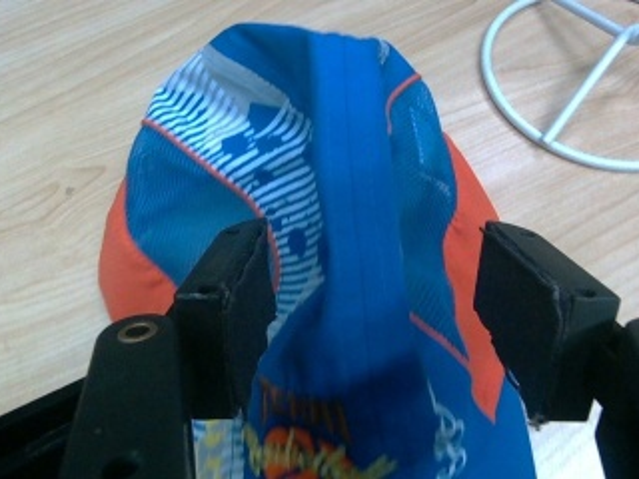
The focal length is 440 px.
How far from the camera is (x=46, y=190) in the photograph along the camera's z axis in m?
0.236

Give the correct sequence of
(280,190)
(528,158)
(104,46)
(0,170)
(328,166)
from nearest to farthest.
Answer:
(328,166)
(280,190)
(528,158)
(0,170)
(104,46)

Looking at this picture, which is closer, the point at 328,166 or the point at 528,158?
the point at 328,166

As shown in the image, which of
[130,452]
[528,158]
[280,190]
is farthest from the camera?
[528,158]

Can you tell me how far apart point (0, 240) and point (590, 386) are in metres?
0.260

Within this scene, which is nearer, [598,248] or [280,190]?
[280,190]

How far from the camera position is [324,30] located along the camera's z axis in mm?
270

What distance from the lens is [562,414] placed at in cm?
7.5

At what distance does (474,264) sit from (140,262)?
13.8 centimetres

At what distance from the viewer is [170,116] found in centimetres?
18.1

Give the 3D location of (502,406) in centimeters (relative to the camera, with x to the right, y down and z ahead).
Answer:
(6.6, 6.0, 15.3)

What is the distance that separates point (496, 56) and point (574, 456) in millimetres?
210

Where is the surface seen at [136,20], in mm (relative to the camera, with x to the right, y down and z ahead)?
(-119, -143, 285)

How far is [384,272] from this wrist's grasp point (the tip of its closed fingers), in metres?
0.005

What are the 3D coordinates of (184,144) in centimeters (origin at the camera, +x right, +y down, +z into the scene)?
(-5.4, -3.8, 17.6)

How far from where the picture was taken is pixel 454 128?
0.759 feet

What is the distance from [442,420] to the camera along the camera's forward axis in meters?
0.118

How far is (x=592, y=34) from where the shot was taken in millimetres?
251

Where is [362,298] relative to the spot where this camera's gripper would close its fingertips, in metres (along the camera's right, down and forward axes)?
(-0.002, 0.008, 0.002)

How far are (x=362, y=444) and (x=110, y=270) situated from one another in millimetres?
136

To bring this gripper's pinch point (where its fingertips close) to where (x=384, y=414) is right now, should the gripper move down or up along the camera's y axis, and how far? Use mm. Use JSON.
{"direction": "down", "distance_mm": 38}

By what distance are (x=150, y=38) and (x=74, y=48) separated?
48 mm

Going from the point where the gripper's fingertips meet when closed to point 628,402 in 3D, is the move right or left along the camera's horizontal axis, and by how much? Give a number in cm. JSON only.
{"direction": "right", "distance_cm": 3.1}

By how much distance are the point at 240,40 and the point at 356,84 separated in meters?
0.058

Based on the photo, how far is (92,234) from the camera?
0.732ft

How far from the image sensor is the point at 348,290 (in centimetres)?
11.5

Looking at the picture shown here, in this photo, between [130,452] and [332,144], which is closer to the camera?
[130,452]
